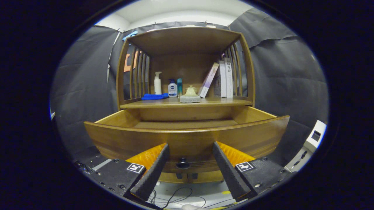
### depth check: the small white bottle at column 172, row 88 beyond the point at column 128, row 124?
yes

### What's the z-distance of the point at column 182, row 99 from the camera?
34 cm

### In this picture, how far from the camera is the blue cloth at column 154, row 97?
52 cm

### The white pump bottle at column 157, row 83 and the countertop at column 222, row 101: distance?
43 cm

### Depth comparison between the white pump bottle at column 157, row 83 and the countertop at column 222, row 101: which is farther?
the white pump bottle

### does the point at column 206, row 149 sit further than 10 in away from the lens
no

